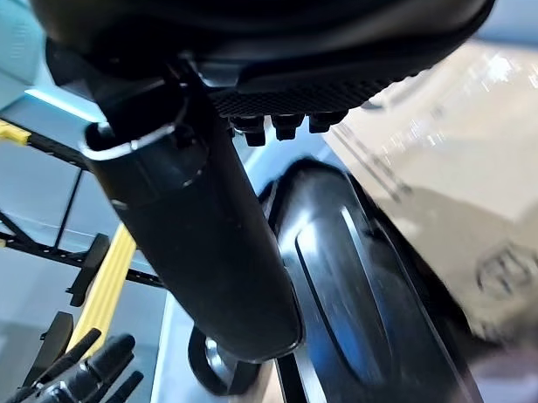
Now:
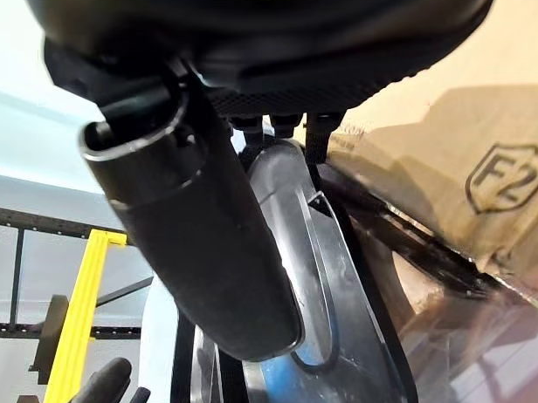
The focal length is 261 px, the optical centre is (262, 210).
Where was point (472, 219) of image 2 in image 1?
[497, 287]
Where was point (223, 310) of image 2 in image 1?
on the gripper
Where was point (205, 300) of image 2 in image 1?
on the gripper
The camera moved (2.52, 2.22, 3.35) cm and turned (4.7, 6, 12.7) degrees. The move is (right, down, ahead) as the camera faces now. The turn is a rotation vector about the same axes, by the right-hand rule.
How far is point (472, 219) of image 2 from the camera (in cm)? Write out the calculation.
Same point in image 1: (497, 287)
Lens distortion: small
With the camera's turn undone = (497, 287) rotated by (-4.7, -6, -12.7) degrees = (468, 255)
Shift in y = 255 - 219 = 36 px
Pixels from centre = 255 - 210 = 45 px
Depth = (focal length × move down - pixels from centre × move ahead) / shift = (261 × 2.22 - 45 × 3.35) / 36 = (579.42 - 150.75) / 36 = 428.67 / 36 = 11.9 cm
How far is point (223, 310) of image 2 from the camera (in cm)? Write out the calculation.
Same point in image 1: it moves with the camera, so can't triangulate
Depth by eye ≈ 7.4 cm
